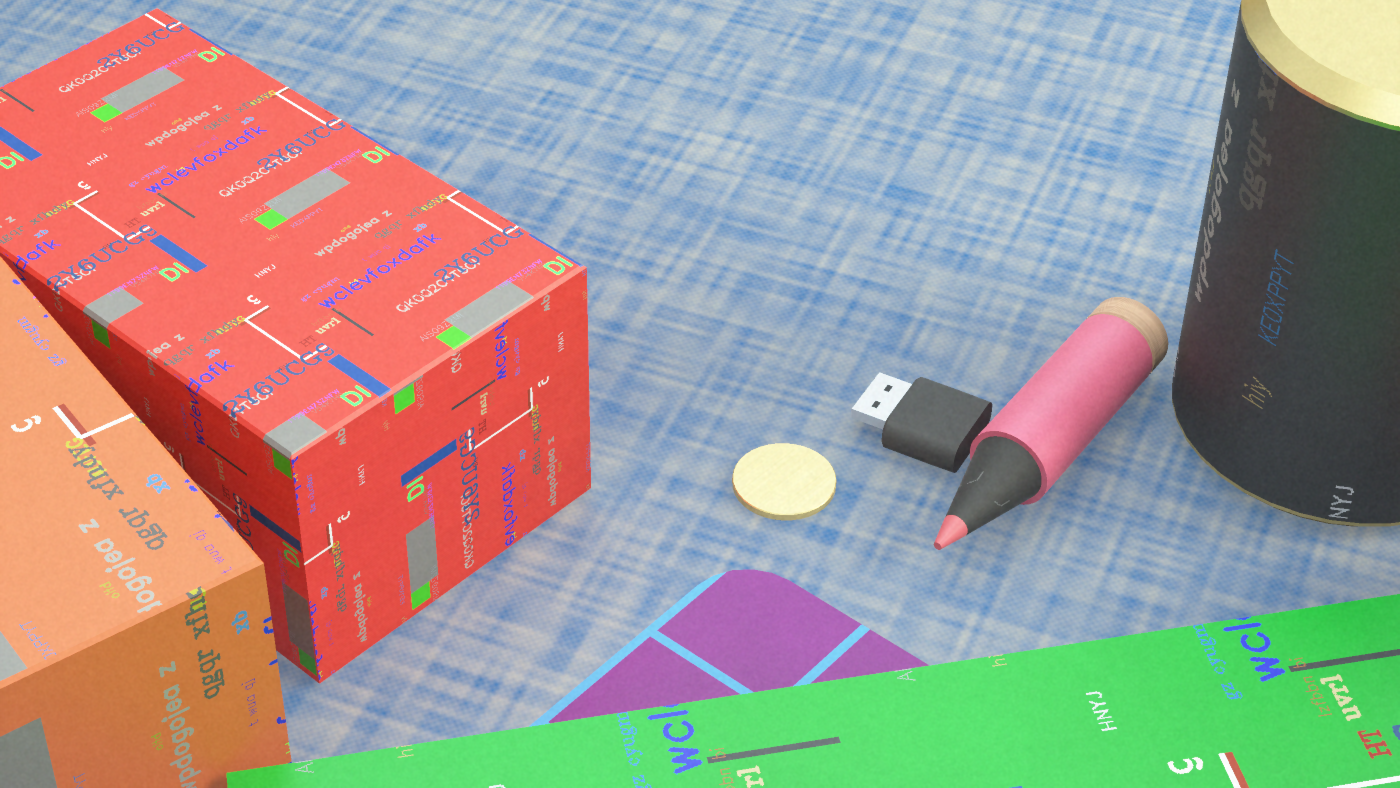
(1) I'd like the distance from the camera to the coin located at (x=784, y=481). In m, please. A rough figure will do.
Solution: 0.56 m
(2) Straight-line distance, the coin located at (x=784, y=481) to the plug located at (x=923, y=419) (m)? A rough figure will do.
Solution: 0.03 m
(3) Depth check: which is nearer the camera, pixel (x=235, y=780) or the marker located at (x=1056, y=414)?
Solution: pixel (x=235, y=780)
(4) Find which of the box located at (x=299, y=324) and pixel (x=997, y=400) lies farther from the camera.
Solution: pixel (x=997, y=400)
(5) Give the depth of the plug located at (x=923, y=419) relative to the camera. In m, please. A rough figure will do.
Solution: 0.56 m
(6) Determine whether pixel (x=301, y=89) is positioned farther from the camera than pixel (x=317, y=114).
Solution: yes
